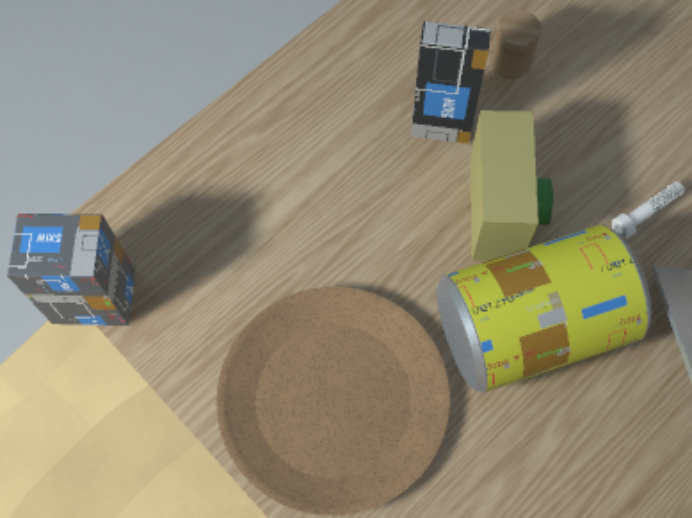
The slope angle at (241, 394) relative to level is 22 deg.
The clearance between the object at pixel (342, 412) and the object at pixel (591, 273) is 0.8 cm.
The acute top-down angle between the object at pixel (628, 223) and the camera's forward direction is 57 deg.
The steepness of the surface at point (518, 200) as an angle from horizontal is 0 deg.
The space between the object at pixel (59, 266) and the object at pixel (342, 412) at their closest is 6.9 cm.
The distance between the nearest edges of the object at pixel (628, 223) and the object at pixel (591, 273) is 2.7 cm.
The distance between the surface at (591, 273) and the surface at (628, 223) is 9.2 cm.
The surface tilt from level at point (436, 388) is 23 deg.
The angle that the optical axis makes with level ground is 68 deg.
